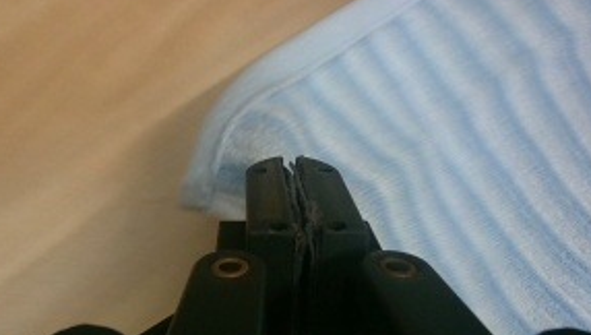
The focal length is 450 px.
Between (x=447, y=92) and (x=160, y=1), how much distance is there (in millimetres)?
146

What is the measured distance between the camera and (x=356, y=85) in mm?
211

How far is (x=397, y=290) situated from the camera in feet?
0.242

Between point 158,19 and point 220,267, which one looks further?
point 158,19

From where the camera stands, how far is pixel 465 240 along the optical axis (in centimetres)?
20.4

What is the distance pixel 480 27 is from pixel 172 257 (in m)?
0.183

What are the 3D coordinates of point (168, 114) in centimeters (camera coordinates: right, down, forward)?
(-5.8, -2.4, 19.9)

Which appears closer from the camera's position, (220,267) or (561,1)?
(220,267)

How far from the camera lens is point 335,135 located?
20.3 cm

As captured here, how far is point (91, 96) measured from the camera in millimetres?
195

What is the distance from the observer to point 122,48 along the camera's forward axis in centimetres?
20.6

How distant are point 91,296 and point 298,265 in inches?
4.65

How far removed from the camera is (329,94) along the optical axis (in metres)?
0.206

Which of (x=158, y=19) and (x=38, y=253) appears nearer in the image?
(x=38, y=253)

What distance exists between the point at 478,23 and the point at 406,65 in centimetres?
4.5

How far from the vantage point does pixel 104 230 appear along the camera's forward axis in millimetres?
178

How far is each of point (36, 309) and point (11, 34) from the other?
127mm

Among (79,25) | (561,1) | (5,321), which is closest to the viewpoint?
(5,321)

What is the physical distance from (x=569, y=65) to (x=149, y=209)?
0.215 meters

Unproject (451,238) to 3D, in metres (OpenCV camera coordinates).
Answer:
(0.067, 0.031, 0.203)

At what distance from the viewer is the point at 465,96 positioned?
22.5 cm

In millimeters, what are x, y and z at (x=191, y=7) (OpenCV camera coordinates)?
(-52, -79, 219)

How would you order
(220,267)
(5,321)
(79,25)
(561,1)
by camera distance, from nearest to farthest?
1. (220,267)
2. (5,321)
3. (79,25)
4. (561,1)
